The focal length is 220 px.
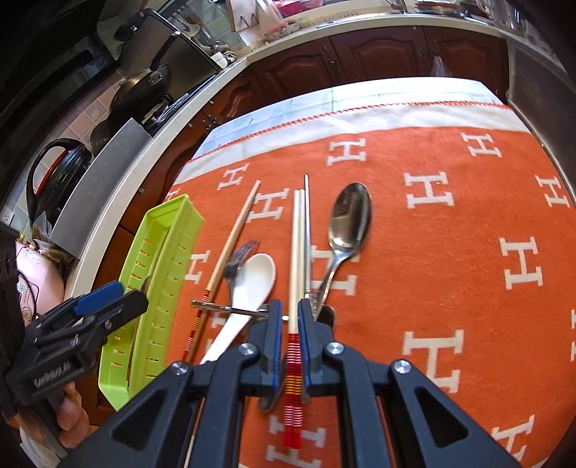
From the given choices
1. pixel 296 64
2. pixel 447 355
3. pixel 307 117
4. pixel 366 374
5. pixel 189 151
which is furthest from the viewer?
pixel 296 64

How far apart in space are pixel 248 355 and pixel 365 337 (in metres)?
0.100

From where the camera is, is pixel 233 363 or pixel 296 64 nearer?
pixel 233 363

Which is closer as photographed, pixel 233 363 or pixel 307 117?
pixel 233 363

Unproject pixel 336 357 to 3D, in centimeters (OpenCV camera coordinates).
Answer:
(1.8, 4.1, 7.4)

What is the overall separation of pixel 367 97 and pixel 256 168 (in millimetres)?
227

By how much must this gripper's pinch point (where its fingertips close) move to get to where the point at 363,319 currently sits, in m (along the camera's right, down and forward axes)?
(0.053, 0.016, 0.020)

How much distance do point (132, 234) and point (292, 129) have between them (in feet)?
1.279

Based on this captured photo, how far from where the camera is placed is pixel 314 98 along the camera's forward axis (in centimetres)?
36.2

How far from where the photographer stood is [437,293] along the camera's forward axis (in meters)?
0.132

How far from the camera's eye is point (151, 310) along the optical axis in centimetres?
20.1

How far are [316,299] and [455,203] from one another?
0.151 metres

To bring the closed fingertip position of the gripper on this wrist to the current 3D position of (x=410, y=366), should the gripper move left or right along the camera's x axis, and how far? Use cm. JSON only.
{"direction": "right", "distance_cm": 4.4}

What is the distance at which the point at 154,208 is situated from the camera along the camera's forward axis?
0.301 meters

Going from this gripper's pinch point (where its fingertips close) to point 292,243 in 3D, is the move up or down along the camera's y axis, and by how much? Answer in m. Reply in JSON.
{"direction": "up", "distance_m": 0.041}

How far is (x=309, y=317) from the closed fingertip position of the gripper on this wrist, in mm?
29

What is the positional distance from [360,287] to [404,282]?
0.113 feet

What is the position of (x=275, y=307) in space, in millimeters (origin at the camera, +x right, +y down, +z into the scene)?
(-7, 30, 110)

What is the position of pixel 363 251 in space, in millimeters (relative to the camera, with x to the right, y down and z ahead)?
(62, 3, 174)

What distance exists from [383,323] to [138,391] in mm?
250

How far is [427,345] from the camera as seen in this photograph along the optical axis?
119 millimetres

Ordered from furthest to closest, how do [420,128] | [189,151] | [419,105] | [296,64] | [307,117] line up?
[296,64]
[189,151]
[307,117]
[419,105]
[420,128]

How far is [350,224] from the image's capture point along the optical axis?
0.563ft

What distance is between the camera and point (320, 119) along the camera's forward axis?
300 millimetres

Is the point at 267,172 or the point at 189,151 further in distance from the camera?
the point at 189,151

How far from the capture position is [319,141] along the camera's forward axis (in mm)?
271

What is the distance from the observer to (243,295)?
0.193 metres
